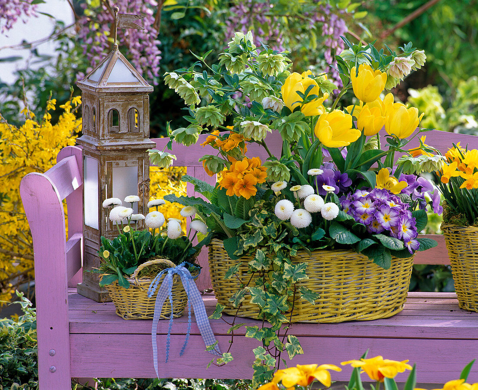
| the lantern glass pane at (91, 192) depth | 1.29 m |
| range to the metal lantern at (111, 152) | 1.23 m |
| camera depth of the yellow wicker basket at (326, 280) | 1.12 m |
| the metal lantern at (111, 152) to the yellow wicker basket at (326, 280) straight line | 0.41 m |
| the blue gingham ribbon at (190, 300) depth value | 1.15 m |
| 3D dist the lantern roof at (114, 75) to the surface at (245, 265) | 0.39 m |
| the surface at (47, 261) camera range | 1.13 m |
